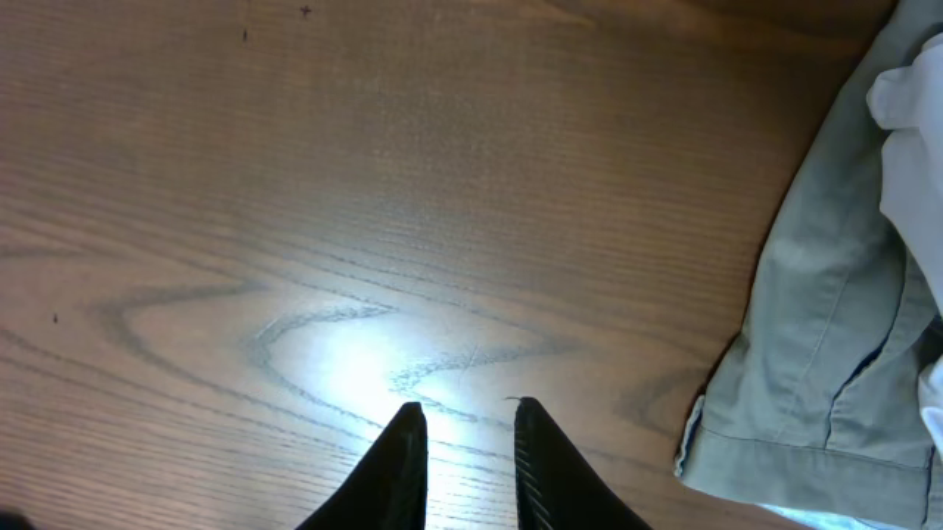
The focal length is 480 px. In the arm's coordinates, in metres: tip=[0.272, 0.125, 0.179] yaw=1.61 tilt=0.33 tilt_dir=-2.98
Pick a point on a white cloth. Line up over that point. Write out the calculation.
White cloth: pixel (905, 96)
Spot straight below the gripper: (483, 289)
Error right in the image ≈ 0.215 m
Error up in the image ≈ 0.106 m
Image right, in the arm's axes = (cos(yaw), sin(yaw)) = (cos(1.61), sin(1.61)) = (-0.039, 0.999)
Image up, in the arm's axes = (-sin(yaw), cos(yaw)) = (-0.999, -0.039)
Move = error right * image right + error up * image up = 0.215 * (-0.039, 0.999) + 0.106 * (-0.999, -0.039) = (-0.114, 0.211) m
Goal = tip + move = (0.272, 0.125) + (-0.114, 0.211) = (0.158, 0.336) m
Distance to move = sqrt((-0.114)^2 + 0.211^2) = 0.240 m
Already lined up (within 0.02 m)? 0.240 >= 0.02, so no
